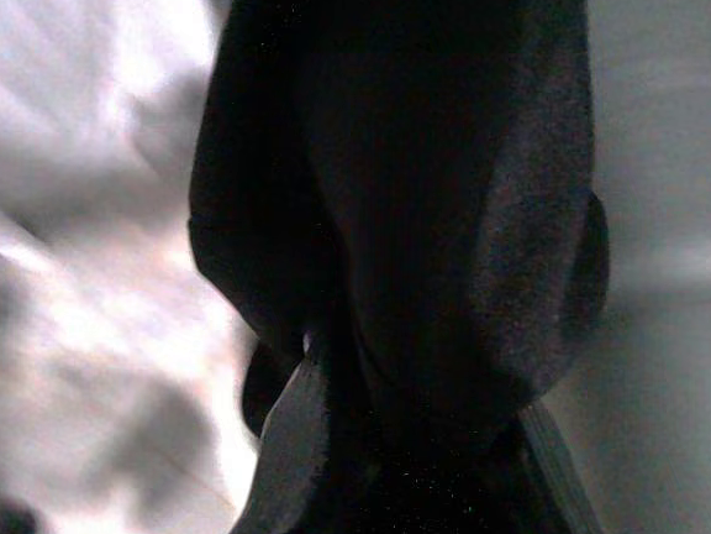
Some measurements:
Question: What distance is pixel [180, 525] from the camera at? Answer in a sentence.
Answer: The distance between the lens and pixel [180, 525] is 24.0 in.

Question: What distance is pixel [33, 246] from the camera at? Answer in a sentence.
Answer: The distance between the lens and pixel [33, 246] is 27.2 in.

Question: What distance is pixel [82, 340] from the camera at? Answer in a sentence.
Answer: The distance between the lens and pixel [82, 340] is 26.3 in.

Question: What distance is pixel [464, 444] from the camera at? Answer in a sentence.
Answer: The distance between the lens and pixel [464, 444] is 2.4 in.

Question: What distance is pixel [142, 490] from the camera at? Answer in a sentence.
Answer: The distance between the lens and pixel [142, 490] is 24.3 in.

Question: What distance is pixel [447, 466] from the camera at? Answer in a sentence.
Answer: The distance between the lens and pixel [447, 466] is 2.4 in.

